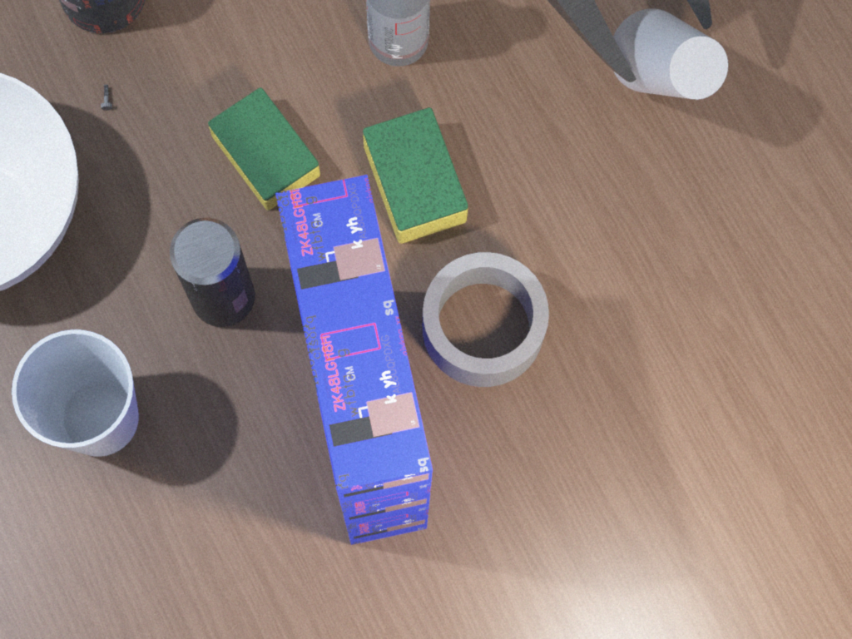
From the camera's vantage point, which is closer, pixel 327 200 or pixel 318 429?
pixel 327 200

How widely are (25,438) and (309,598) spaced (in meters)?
0.266

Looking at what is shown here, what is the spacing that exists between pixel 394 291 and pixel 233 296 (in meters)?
0.149

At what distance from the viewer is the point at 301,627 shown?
129.3 cm

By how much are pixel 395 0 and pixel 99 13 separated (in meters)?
0.262

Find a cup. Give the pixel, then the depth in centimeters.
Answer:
(670, 56), 127.5 centimeters

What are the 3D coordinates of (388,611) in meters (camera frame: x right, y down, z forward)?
(-0.030, 0.231, 1.297)

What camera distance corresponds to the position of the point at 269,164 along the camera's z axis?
135.9cm

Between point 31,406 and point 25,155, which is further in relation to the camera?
point 25,155

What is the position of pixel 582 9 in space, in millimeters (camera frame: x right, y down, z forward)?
(123, -242, 1283)

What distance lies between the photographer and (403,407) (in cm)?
105.2

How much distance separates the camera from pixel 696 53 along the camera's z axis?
50.23 inches

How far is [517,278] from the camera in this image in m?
1.319

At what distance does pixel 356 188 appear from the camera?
1.089 meters

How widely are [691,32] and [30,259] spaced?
563mm

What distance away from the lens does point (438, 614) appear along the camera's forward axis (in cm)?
129.7

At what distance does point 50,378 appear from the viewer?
4.207 ft

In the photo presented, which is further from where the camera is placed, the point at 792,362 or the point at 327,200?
the point at 792,362
